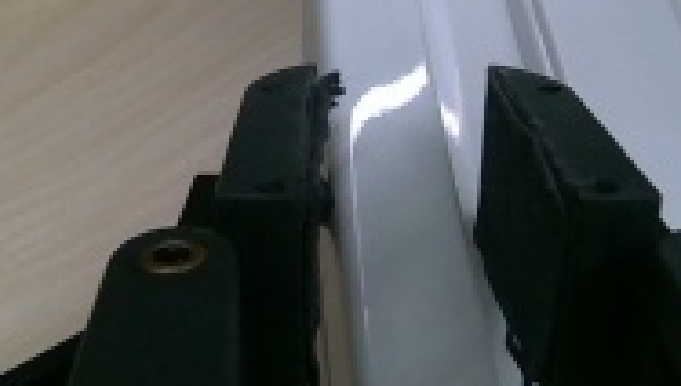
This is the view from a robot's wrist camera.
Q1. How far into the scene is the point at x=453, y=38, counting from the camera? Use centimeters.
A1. Around 16.0 centimeters.

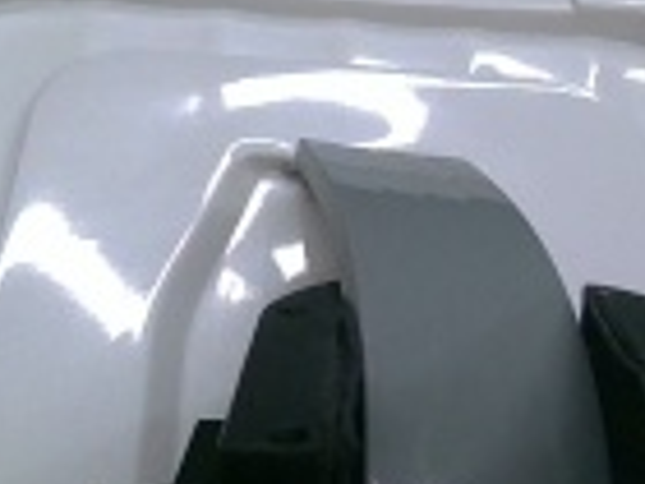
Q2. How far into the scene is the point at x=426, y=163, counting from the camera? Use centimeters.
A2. Around 13.0 centimeters.

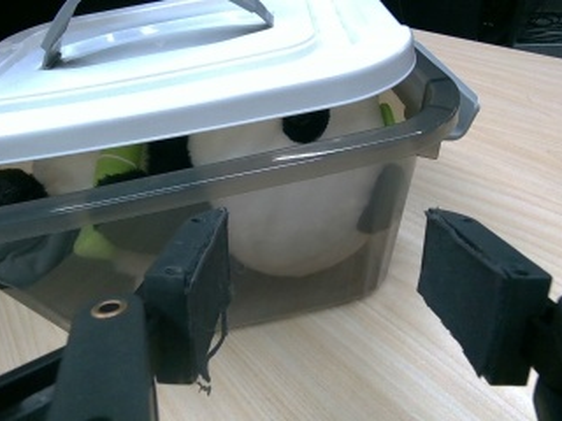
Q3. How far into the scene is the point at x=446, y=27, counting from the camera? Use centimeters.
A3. Around 156.5 centimeters.

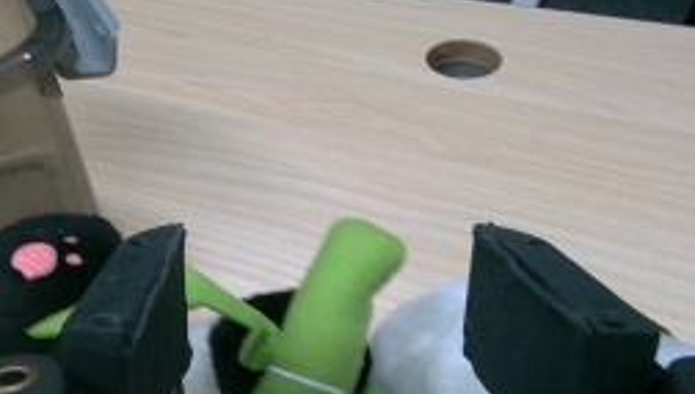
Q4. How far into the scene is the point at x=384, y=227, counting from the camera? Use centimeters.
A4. Around 31.3 centimeters.

